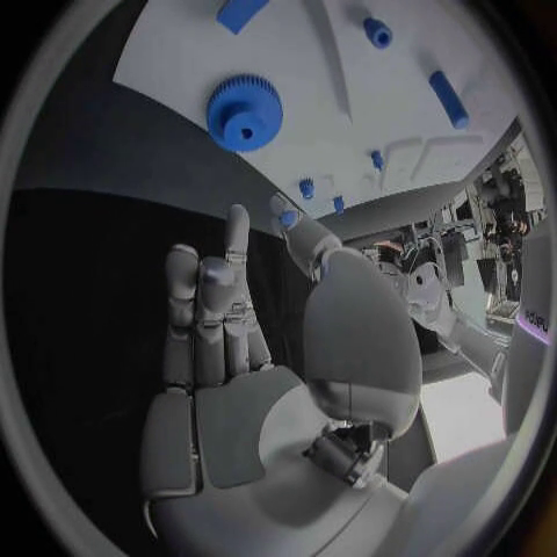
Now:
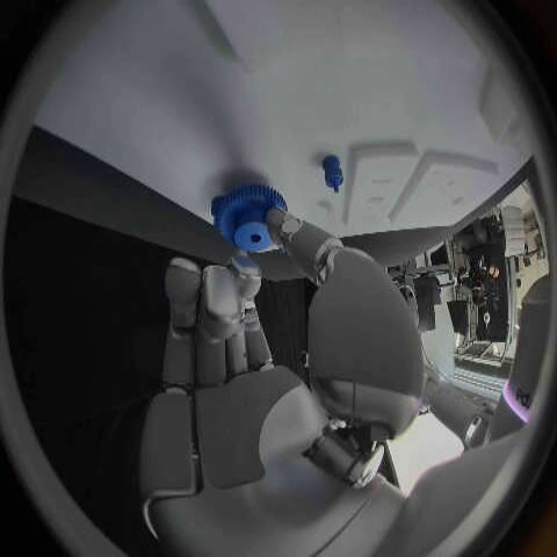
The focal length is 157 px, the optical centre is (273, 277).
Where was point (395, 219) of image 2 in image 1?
[414, 180]
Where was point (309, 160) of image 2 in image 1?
[363, 154]
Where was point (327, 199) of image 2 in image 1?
[371, 174]
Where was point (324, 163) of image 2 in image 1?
[372, 154]
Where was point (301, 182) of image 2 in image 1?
[356, 166]
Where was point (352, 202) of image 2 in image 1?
[386, 174]
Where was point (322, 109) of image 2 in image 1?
[374, 131]
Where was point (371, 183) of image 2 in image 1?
[397, 162]
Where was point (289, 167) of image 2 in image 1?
[352, 158]
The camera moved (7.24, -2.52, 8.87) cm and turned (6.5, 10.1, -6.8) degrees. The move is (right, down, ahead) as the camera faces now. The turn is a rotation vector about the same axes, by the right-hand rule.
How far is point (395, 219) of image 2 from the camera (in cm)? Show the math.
Same point in image 1: (414, 180)
Lens distortion: too large to triangulate
Depth ~ 17.7 cm
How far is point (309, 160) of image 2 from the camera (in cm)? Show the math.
Same point in image 1: (363, 154)
Lens distortion: too large to triangulate
Depth ~ 10.3 cm
